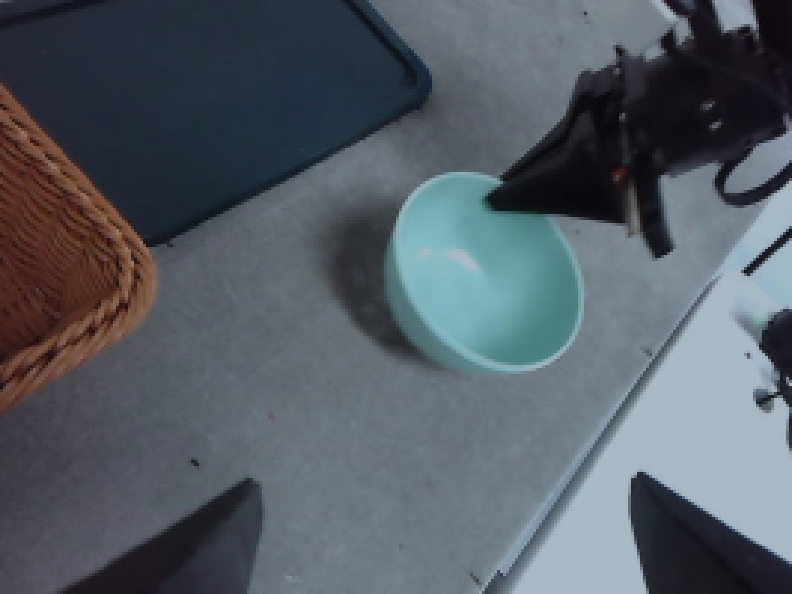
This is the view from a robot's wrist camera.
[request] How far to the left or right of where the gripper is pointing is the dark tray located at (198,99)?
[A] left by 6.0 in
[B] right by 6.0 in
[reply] A
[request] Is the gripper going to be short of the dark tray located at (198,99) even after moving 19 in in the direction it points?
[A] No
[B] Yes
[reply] A
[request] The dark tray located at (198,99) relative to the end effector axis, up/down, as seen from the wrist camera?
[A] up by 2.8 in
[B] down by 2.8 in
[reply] A
